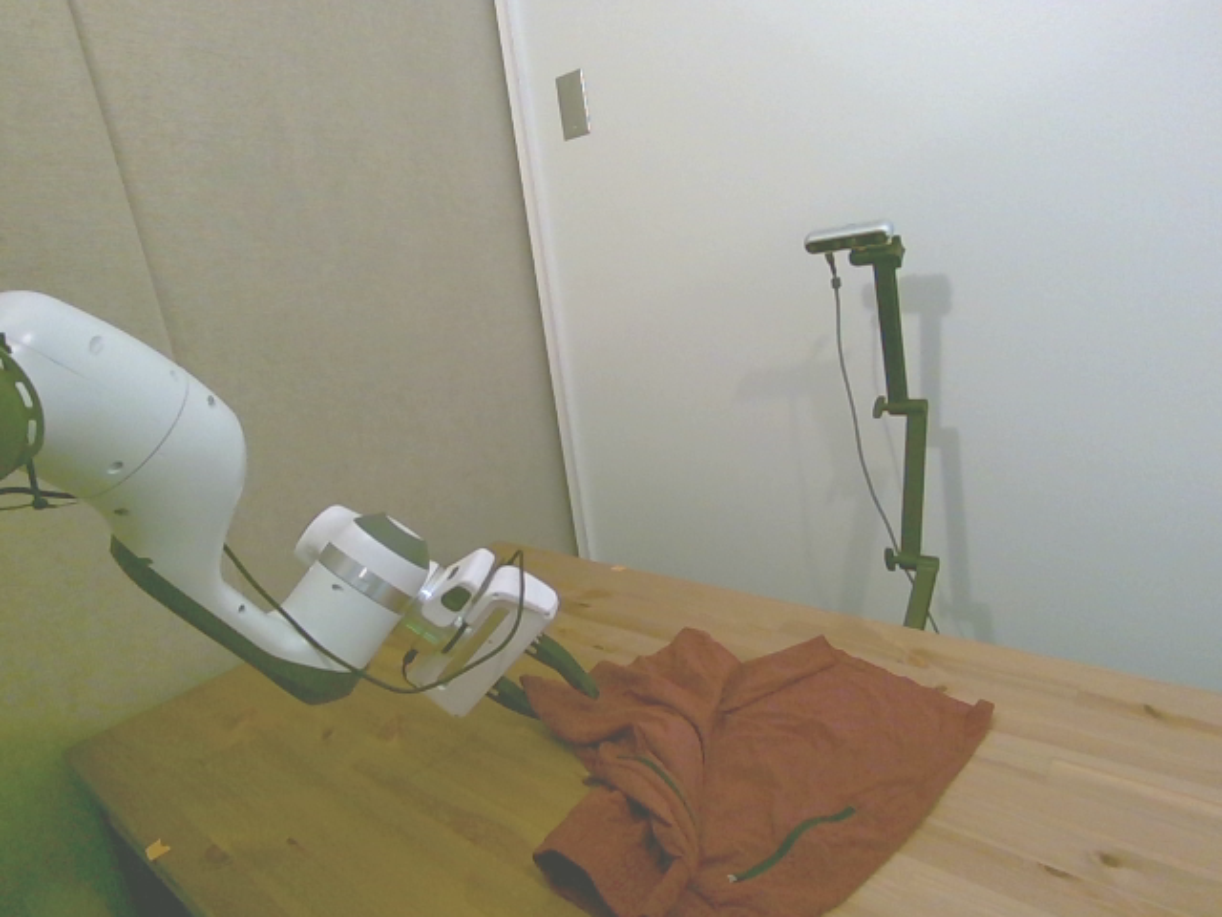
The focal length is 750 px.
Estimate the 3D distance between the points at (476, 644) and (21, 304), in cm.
50.7
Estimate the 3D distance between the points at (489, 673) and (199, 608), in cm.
32.8
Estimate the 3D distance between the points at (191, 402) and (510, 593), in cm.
35.7
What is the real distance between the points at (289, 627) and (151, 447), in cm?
23.0
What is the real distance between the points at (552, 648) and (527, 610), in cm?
6.5
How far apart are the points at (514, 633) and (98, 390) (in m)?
0.45
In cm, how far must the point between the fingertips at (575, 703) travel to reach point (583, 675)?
4.3
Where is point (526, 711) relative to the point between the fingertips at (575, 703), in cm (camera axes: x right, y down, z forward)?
-5.6, 0.9, 0.0
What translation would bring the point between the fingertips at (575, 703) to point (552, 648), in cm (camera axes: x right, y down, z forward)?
-2.3, -7.0, -3.1
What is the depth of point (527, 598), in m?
0.77
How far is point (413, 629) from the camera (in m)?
0.77
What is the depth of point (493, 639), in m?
0.80
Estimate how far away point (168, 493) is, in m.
0.51
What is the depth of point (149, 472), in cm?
49.3
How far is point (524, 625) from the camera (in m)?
0.78
